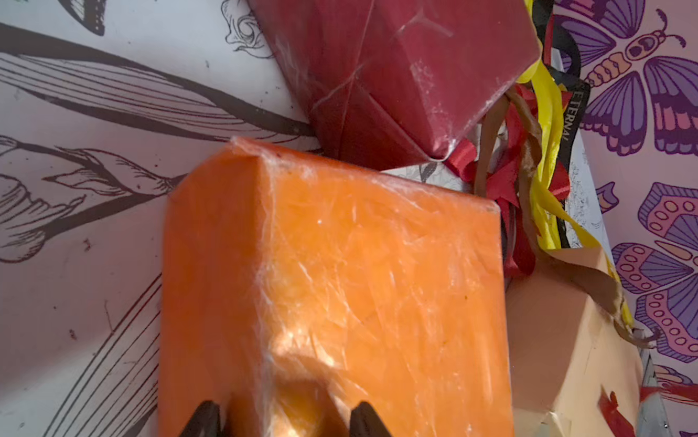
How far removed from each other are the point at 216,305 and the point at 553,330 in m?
0.27

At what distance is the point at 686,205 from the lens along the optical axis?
1.827 ft

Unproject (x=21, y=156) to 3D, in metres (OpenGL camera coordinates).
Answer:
(-0.117, 0.021, -0.108)

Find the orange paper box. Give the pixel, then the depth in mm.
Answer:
[345,267], 105 mm

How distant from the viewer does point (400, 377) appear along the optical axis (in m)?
0.12

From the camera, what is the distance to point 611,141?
0.58 meters

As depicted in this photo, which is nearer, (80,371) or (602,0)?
(80,371)

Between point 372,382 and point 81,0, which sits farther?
point 81,0

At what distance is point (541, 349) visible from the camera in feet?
0.91

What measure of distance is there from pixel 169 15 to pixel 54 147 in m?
0.08

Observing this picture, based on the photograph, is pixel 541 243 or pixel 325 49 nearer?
pixel 325 49

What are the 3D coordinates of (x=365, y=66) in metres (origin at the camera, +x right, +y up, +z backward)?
(0.006, 0.063, -0.161)

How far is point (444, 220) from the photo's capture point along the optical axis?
146mm

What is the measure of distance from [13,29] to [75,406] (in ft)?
0.43

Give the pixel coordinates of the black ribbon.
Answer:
(569,118)

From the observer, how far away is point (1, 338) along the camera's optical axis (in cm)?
9.9

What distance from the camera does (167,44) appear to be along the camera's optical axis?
152 millimetres

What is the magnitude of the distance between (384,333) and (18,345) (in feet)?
0.40

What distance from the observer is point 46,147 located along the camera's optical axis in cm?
11.4
